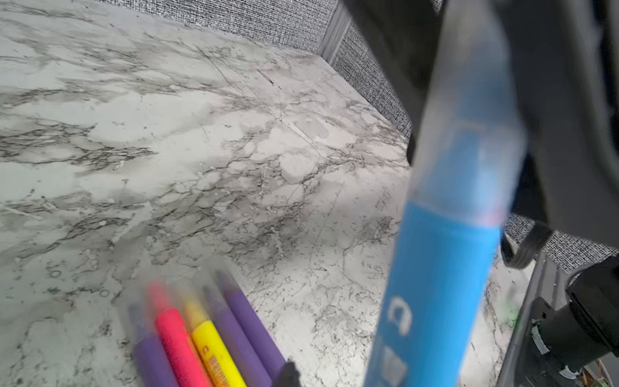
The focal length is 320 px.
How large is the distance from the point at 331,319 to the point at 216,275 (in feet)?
0.35

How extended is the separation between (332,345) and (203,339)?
10.6 cm

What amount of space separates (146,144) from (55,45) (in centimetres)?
16.8

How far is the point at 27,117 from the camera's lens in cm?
30.2

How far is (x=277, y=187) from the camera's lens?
0.39 meters

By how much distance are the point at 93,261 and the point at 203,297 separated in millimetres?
77

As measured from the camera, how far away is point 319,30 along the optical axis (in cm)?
86.4

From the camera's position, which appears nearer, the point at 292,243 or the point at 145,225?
the point at 145,225

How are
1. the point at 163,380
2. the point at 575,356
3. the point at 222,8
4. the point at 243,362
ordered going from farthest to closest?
the point at 222,8
the point at 575,356
the point at 243,362
the point at 163,380

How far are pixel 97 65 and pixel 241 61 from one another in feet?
0.80

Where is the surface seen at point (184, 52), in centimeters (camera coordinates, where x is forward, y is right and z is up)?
(51.6, -18.9, 20.3)

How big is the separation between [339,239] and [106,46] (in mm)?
370

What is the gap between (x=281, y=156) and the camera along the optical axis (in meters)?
0.43

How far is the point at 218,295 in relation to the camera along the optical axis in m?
0.24

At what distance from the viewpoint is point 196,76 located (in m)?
0.48

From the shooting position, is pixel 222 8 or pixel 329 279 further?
pixel 222 8

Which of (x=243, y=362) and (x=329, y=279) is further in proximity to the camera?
(x=329, y=279)

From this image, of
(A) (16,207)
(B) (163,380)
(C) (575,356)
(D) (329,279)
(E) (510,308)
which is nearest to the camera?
(B) (163,380)

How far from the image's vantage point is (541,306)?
1.445 feet

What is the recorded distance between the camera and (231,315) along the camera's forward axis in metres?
0.24

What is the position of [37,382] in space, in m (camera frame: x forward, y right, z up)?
(0.183, -0.141, -0.093)

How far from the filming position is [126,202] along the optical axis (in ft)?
0.93

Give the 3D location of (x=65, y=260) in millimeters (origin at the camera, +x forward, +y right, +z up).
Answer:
(231, -161, -42)
